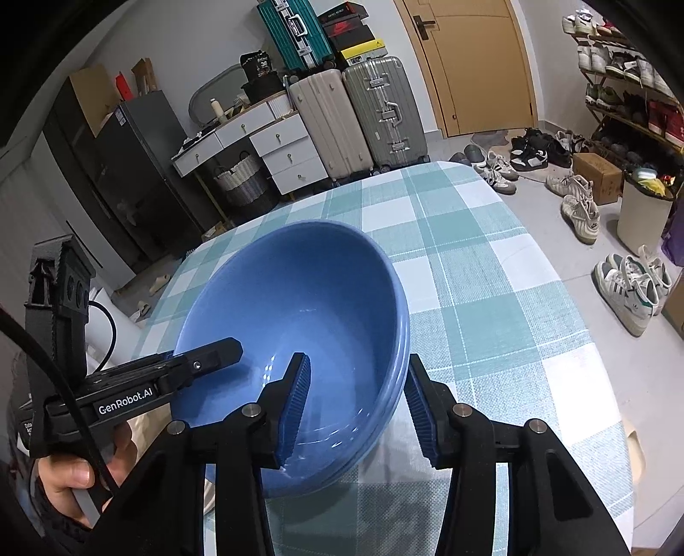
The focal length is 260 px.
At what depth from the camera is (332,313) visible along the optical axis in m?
0.183

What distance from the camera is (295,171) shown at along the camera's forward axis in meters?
1.699

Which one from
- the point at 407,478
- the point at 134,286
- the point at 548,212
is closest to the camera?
the point at 407,478

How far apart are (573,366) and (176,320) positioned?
0.631 meters

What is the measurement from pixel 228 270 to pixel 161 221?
2460 millimetres

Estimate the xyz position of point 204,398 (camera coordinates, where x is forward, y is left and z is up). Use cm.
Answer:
(16.0, 11.0, -7.6)

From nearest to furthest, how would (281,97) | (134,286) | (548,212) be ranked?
(548,212) < (281,97) < (134,286)

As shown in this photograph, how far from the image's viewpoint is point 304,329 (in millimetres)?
192

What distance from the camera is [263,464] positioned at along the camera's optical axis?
62 millimetres

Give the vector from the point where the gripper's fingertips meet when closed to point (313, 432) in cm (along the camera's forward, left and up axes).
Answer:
(1.5, 2.6, -4.8)

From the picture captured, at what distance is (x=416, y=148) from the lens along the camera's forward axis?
153.7 cm

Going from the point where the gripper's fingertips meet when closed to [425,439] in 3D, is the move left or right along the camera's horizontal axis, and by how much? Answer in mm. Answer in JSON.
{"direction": "right", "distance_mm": 23}

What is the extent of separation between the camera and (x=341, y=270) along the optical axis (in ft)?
0.566

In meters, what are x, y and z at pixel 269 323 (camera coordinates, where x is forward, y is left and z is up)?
(0.199, 0.066, -0.023)

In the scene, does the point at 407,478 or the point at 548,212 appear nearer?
the point at 407,478

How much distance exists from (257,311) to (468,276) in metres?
0.219

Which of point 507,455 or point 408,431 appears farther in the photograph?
point 408,431

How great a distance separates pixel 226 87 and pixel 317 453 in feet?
7.921

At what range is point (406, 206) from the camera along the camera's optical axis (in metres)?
0.407

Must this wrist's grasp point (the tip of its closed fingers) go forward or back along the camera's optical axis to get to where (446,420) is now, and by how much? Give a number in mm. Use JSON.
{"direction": "back", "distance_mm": 57}

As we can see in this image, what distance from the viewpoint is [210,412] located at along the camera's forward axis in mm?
156

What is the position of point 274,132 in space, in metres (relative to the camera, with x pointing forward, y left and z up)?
(1.448, 0.531, 1.081)

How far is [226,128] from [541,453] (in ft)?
6.562

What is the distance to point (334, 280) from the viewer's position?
0.179 meters

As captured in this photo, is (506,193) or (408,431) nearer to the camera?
(408,431)

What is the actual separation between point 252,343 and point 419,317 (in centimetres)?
15.8

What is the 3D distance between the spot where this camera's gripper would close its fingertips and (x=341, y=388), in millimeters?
38
